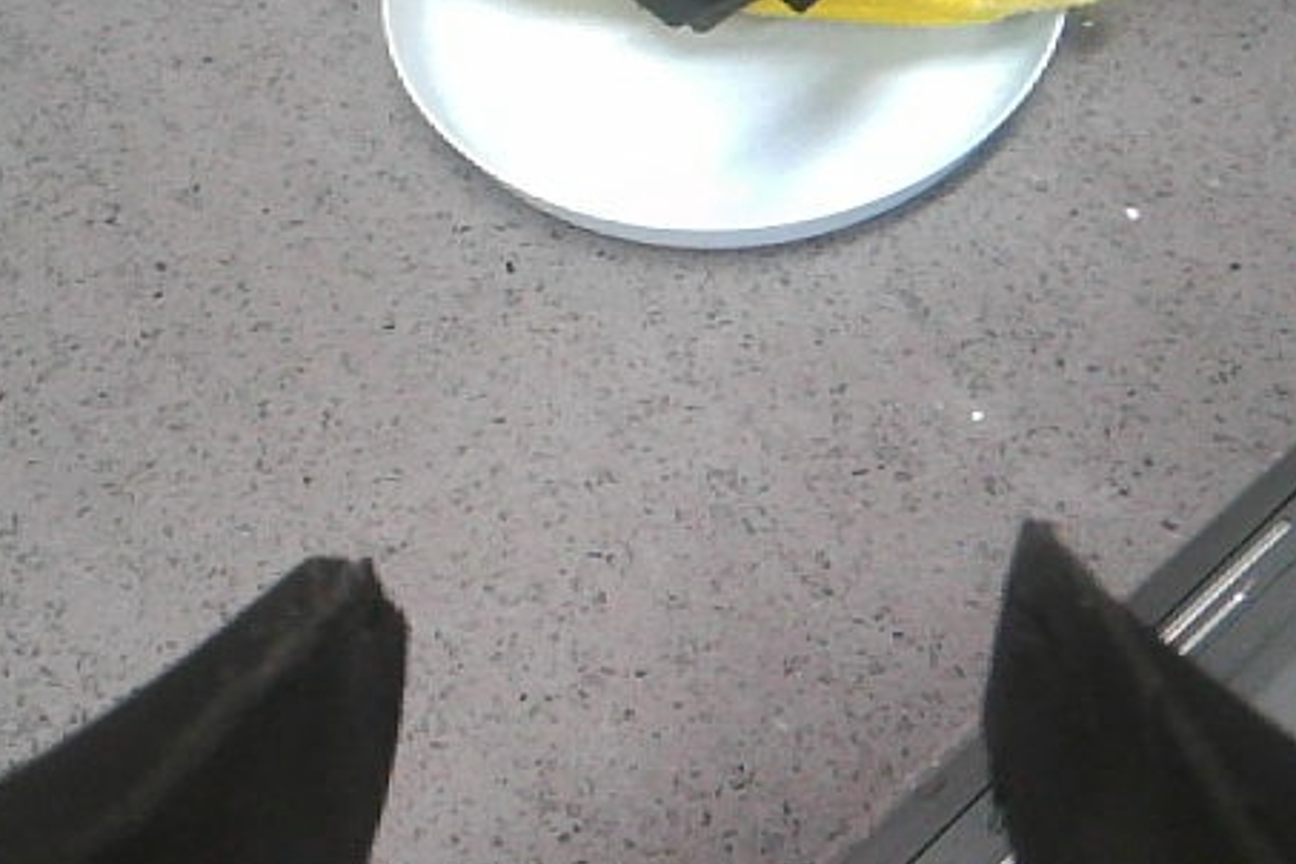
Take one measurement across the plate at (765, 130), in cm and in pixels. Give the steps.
Physical size ≈ 15.4 cm
Edge pixels: (388, 40), (973, 150)
Size in pixels = sqrt((973 - 388)^2 + (150 - 40)^2) = 595 px
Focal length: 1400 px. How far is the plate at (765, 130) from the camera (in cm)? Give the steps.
Depth = focal length * physical size / size in pixels = 1400 * 15.4 / 595 = 36.2 cm
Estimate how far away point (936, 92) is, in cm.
36.8
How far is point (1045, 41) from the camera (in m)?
0.36
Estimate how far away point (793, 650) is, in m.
0.29
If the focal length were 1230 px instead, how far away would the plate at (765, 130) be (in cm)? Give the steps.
Depth = focal length * physical size / size in pixels = 1230 * 15.4 / 595 = 31.8 cm
